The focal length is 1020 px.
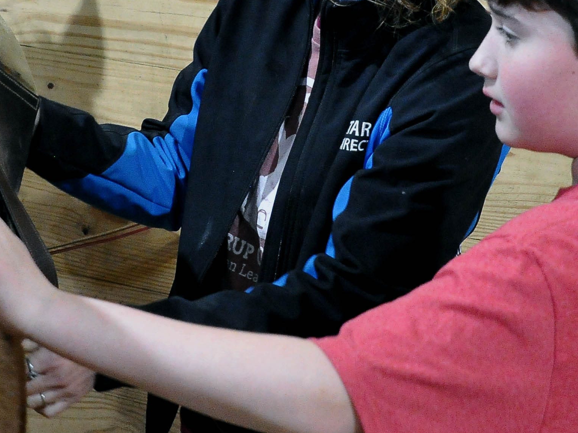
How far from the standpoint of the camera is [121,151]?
123cm

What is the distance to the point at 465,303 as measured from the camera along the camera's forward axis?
2.13 feet

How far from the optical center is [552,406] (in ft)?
2.20

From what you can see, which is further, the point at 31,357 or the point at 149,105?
the point at 149,105

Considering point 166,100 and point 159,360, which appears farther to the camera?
point 166,100

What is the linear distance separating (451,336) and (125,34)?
1.01 meters

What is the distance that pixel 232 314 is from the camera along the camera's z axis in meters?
0.97

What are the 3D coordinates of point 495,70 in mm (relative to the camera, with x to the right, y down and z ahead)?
(149, -107, 748)

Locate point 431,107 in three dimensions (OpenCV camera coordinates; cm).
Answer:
(14, -11, 102)

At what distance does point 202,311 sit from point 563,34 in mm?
426

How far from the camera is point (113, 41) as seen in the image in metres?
1.53

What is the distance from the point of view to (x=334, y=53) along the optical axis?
43.6 inches

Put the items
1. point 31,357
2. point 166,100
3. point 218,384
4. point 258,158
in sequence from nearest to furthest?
1. point 218,384
2. point 31,357
3. point 258,158
4. point 166,100

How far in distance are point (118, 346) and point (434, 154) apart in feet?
1.51

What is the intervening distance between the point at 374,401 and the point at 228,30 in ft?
2.27

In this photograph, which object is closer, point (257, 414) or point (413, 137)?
point (257, 414)

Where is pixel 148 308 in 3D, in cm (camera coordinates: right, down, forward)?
(-13, 9, 95)

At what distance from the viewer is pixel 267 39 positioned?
1.16 m

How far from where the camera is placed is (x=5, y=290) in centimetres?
65

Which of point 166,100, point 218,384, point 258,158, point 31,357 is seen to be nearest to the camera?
point 218,384

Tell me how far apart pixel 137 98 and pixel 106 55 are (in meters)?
0.08

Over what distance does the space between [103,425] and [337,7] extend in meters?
0.87

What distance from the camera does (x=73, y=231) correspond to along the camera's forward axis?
5.30 feet
